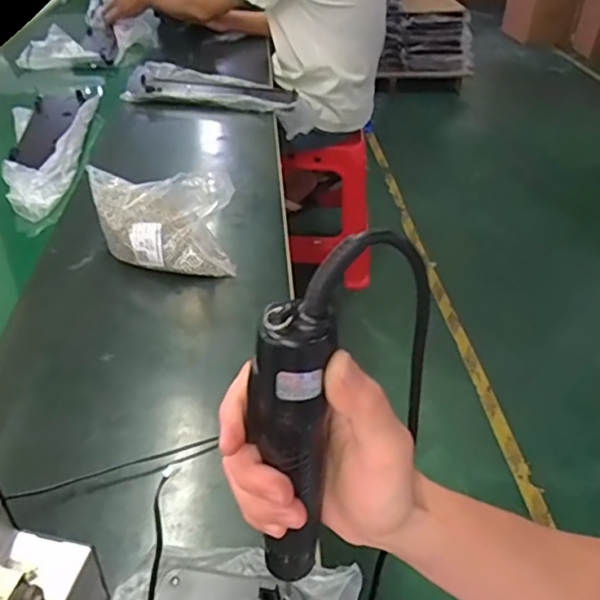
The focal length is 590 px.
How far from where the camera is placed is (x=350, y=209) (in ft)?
5.774

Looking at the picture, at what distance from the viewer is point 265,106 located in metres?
1.238

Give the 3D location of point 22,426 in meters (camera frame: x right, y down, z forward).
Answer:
(-0.259, 0.118, 0.551)

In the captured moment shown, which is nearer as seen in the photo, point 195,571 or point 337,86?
point 195,571

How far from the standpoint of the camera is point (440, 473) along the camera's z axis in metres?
1.319

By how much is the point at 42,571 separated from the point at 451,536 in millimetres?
258

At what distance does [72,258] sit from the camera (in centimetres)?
79.5

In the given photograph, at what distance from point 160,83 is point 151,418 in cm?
91.3

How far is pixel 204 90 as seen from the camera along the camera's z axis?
126.2 centimetres

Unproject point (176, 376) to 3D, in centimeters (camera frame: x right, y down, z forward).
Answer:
(-13.3, 8.2, 63.6)

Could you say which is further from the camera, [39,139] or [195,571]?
[39,139]

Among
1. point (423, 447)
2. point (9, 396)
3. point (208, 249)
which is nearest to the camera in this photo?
point (9, 396)

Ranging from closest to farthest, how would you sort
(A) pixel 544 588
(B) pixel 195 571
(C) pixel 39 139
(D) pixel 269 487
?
(D) pixel 269 487 → (A) pixel 544 588 → (B) pixel 195 571 → (C) pixel 39 139

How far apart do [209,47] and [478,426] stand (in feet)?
4.167

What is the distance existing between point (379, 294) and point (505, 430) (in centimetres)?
55.5

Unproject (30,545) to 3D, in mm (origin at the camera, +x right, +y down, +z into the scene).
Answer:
(-179, 163, 392)

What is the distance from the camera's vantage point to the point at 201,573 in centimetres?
44.0

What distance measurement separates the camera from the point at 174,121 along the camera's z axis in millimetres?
1246

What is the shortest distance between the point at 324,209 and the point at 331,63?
0.540 m

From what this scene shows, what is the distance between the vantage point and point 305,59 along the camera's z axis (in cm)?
153.9

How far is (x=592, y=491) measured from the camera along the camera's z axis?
1334mm

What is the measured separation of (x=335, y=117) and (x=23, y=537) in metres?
1.382

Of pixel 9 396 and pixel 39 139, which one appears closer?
pixel 9 396
